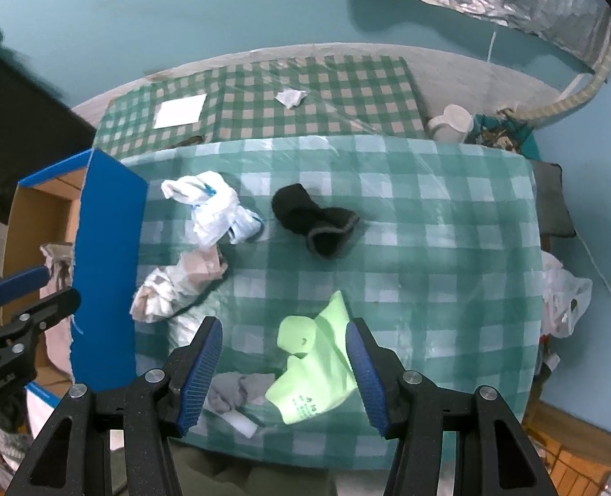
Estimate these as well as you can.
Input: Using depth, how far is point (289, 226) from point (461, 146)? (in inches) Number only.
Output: 9.5
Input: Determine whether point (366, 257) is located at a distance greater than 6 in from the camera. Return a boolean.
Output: True
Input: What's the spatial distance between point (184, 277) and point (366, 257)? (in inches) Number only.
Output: 7.4
